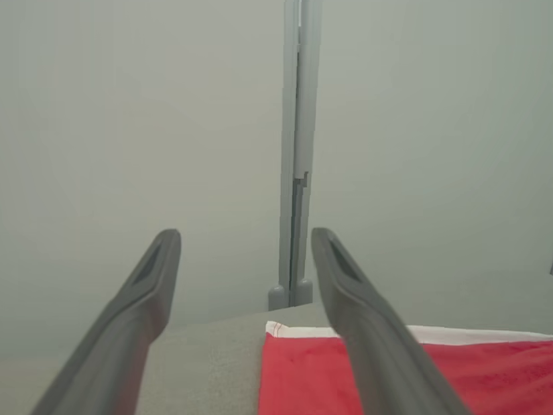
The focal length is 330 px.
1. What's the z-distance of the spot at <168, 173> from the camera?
23.3 inches
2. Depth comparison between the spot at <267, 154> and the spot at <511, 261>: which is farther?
The spot at <511, 261>
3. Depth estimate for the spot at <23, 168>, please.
19.4 inches
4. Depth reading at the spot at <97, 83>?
19.9 inches
